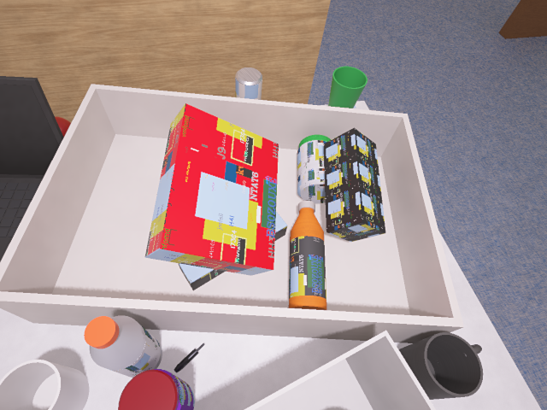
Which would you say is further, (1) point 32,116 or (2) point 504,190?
(2) point 504,190

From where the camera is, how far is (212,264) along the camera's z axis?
43.7 centimetres

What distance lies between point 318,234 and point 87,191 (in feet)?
1.39

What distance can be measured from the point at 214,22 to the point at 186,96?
0.43 meters

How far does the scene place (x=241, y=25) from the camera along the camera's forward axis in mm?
946

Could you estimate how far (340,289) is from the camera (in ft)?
1.85

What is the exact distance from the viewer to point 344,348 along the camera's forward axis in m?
0.52

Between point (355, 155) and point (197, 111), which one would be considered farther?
point (355, 155)

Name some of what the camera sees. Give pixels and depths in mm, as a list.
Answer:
- cup (344, 93): 715 mm
- box (352, 187): 527 mm
- bottle (307, 261): 504 mm

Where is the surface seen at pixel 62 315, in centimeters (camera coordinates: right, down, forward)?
(-28.6, 15.0, 44.9)

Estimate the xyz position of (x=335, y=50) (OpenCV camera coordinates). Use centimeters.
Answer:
(45.7, -113.8, 244.0)

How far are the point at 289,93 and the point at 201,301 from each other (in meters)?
0.89

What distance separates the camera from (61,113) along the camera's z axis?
103.8 centimetres

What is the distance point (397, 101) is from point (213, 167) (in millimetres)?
2069

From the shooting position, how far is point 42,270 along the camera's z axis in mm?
490

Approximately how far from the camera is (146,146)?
0.69m

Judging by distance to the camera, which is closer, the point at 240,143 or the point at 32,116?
the point at 240,143

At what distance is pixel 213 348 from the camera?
1.641ft
